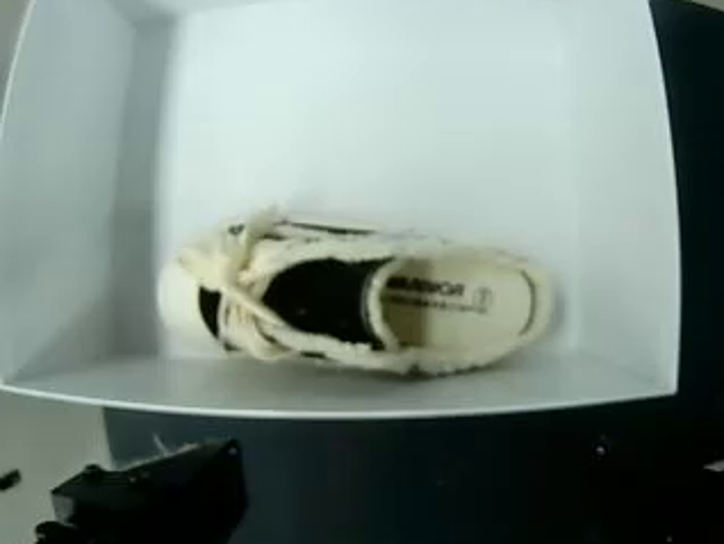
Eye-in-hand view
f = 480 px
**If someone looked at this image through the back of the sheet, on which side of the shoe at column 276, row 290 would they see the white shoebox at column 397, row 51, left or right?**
left

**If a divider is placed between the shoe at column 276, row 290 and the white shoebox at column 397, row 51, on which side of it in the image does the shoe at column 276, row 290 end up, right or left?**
left

